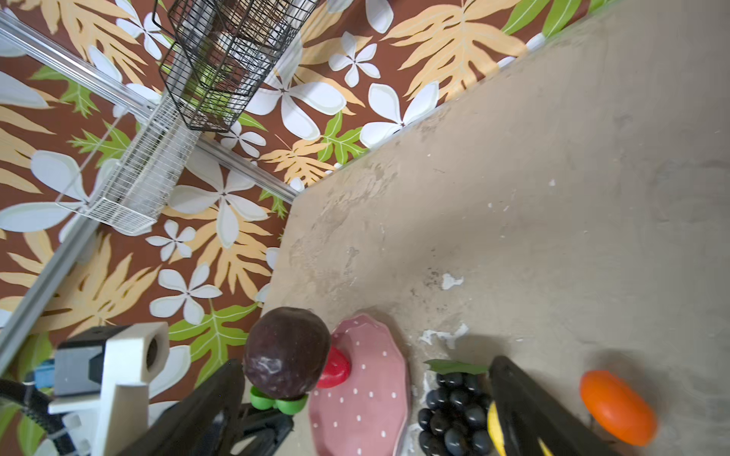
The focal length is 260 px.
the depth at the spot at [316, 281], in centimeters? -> 57.6
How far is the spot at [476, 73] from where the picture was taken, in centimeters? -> 47.4
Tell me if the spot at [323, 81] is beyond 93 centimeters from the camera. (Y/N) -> N
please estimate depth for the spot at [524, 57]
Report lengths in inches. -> 16.0
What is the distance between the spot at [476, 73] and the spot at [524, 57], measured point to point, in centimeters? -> 8.4
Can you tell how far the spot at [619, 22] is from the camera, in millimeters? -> 319
